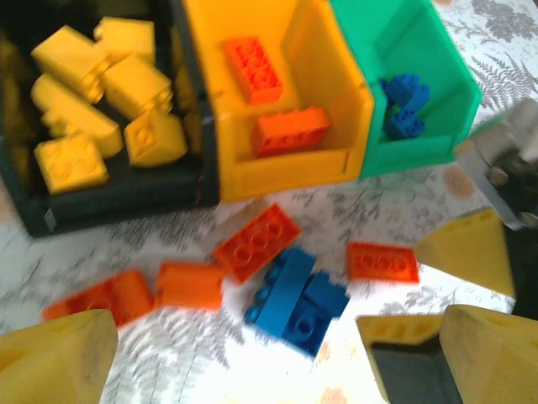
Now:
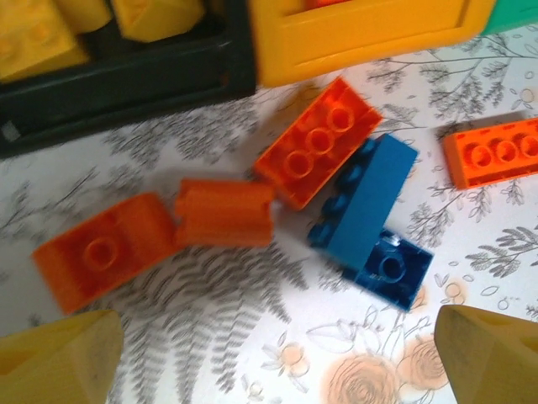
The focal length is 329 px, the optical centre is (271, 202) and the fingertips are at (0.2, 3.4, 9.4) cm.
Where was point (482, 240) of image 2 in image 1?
[370, 311]
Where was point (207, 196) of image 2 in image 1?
[178, 274]
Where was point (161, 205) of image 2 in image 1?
[143, 279]
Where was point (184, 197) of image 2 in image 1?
[162, 274]
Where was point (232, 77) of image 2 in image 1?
[202, 194]
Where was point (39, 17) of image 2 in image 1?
[86, 153]
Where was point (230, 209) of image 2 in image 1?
[195, 281]
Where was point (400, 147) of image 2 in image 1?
[303, 256]
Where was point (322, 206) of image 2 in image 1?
[255, 293]
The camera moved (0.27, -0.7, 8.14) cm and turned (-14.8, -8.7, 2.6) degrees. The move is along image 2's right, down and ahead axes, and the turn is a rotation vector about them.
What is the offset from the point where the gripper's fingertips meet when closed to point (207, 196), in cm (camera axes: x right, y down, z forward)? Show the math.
Match in image 1: (178, 274)
Lens distortion: small
Corrected for the turn = (178, 274) rotated by (14.8, 8.7, -2.6) degrees = (233, 190)
Shift in x = 233 − 207 = 26 px
Pixels from centre = 233 − 271 = -38 px
Depth = (focal length × move right − pixels from centre × move ahead) / shift = (329 × 0.27 − (-38) × 8.14) / 26 = (88.83 − (-309.32)) / 26 = 398.15 / 26 = 15.3 cm
Right of the camera = (x − centre x) × depth / focal length = (207 − 271) × 15.3 / 329 = -3.0 cm
Down from the camera = (y − centre y) × depth / focal length = (196 − 202) × 15.3 / 329 = -0.3 cm
From the fingertips = (right, down, depth) − fingertips = (-3.0, -0.3, 15.3) − (0.2, 3.4, 9.4) = (-3.2, -3.7, 5.9) cm
Would the fingertips close on that exact spot? no
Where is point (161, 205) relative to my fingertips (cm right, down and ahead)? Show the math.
Match in image 1: (143, 279)
Lens distortion: small
Corrected for the turn = (143, 279) rotated by (14.8, 8.7, -2.6) degrees = (202, 195)
Shift in x = 202 − 161 = 41 px
Pixels from centre = 202 − 271 = -69 px
Depth = (focal length × move right − pixels from centre × move ahead) / shift = (329 × 0.27 − (-69) × 8.14) / 41 = (88.83 − (-561.66)) / 41 = 650.49 / 41 = 15.9 cm
Right of the camera = (x − centre x) × depth / focal length = (161 − 271) × 15.9 / 329 = -5.3 cm
Down from the camera = (y − centre y) × depth / focal length = (205 − 202) × 15.9 / 329 = 0.1 cm
From the fingertips = (right, down, depth) − fingertips = (-5.3, 0.1, 15.9) − (0.2, 3.4, 9.4) = (-5.5, -3.3, 6.5) cm
Would the fingertips close on that exact spot? no
